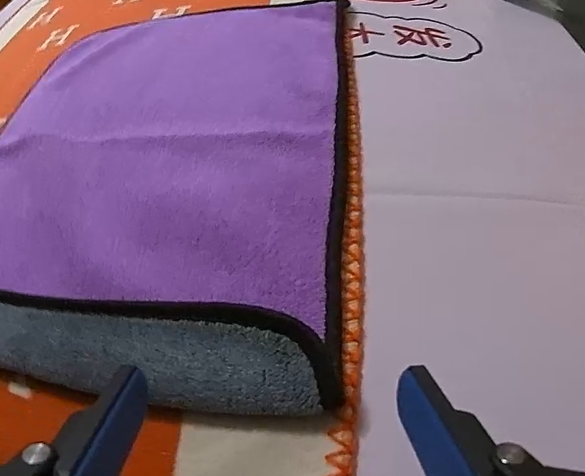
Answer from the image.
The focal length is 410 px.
Along the viewing direction, how far away is the pale lilac cloth seen at (536,237)? Give it in metres.
Answer: about 0.200 meters
Estimate the camera's range to the towel seen at (171,176). Give it in metres.
Answer: about 0.229 meters
Where along the depth axis is the spot at pixel (344,253), counting from the camera? Give it in metres.
Answer: about 0.198 meters
